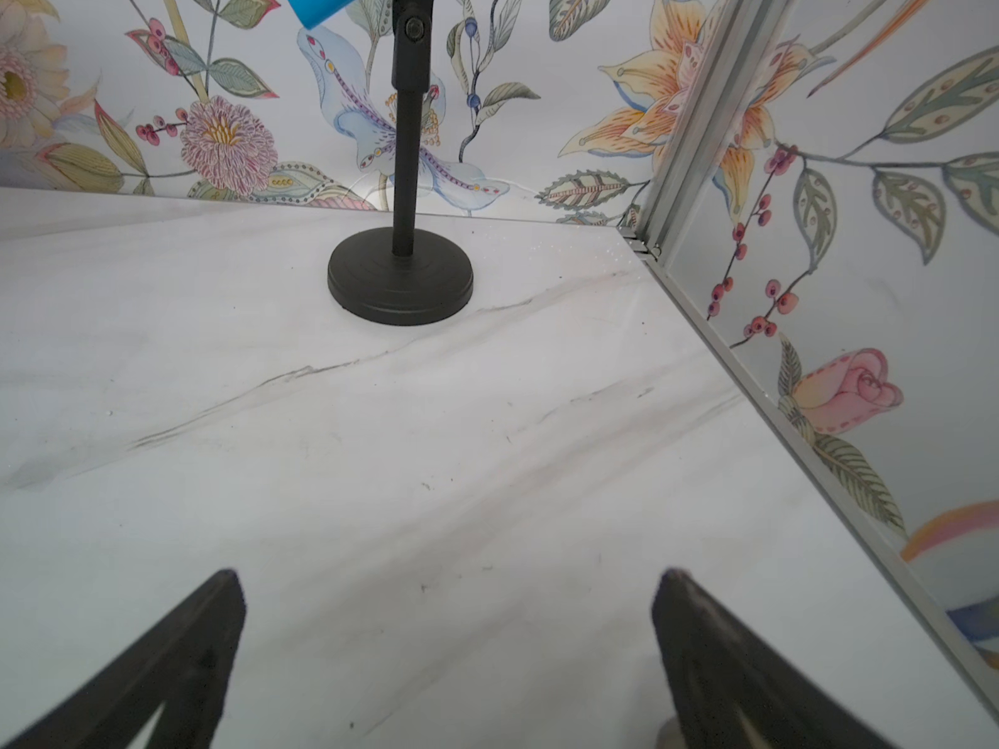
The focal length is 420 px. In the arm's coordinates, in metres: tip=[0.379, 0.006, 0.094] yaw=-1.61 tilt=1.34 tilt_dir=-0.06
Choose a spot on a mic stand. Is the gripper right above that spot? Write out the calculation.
Mic stand: at (399, 281)
Where the gripper would land: (416, 702)
Error right in the picture ≈ -0.025 m
Error up in the picture ≈ 0.226 m
Picture right, in the arm's axes = (cos(yaw), sin(yaw)) = (cos(-1.61), sin(-1.61)) = (-0.039, -0.999)
Picture up, in the arm's axes = (-sin(yaw), cos(yaw)) = (0.999, -0.039)
Move = error right × picture right + error up × picture up = -0.025 × (-0.039, -0.999) + 0.226 × (0.999, -0.039) = (0.227, 0.016) m
Goal = tip + move = (0.379, 0.006) + (0.227, 0.016) = (0.606, 0.022) m
Length of the move = √(0.227² + 0.016²) = 0.228 m
Lined up (within 0.02 m)? 0.228 ≥ 0.02, so no
